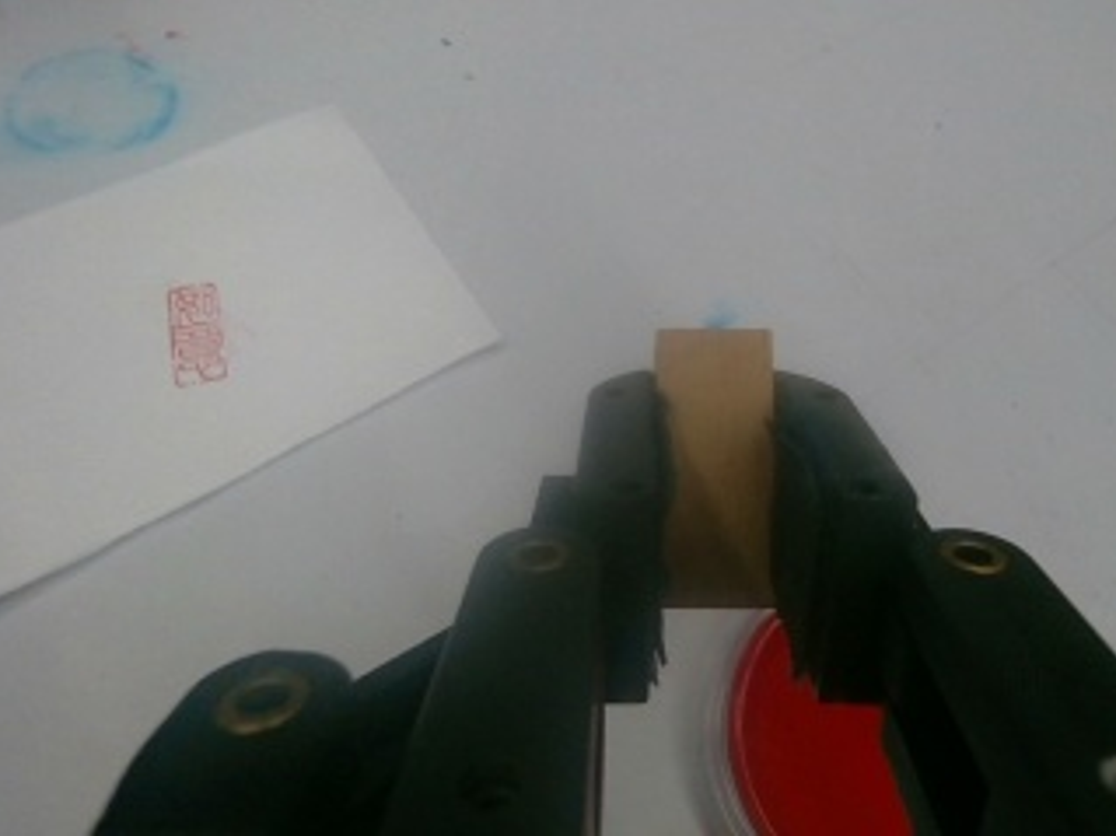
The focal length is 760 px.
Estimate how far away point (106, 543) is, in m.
0.183
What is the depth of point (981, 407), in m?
0.234
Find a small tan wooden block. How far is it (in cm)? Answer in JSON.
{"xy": [715, 362], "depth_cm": 10.8}
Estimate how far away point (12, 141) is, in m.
0.227
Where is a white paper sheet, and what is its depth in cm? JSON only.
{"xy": [152, 334], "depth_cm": 20.7}
